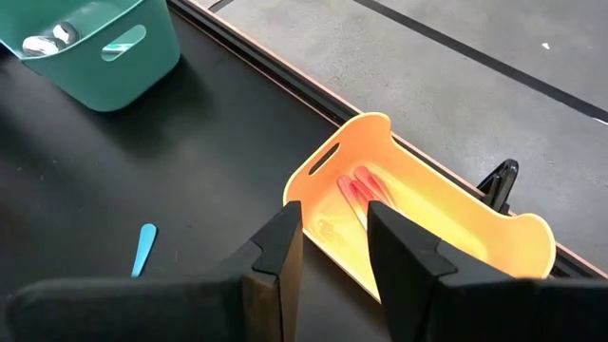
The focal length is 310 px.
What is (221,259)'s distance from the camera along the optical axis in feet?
1.083

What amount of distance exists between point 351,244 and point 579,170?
4.530 ft

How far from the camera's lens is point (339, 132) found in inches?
11.97

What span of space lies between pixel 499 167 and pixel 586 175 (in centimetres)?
123.6

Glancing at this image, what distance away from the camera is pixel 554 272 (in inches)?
11.90

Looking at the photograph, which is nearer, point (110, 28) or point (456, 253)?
point (456, 253)

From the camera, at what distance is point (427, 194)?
32.9 cm

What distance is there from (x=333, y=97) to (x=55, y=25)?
47.9 centimetres

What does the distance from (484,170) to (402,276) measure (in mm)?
1363

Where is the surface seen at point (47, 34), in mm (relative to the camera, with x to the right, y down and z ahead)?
(-411, -216, 495)

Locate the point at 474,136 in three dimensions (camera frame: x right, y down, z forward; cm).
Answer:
(73.1, -13.9, 131.8)

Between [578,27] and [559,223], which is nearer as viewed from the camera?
[559,223]

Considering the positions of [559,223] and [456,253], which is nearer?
[456,253]

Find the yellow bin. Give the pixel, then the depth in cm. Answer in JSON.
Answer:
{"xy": [475, 242], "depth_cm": 31.2}

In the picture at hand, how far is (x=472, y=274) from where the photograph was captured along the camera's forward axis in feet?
0.199

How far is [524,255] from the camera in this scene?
0.257 metres

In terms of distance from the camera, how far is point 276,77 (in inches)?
17.19

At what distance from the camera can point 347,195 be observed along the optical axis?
35.0 centimetres
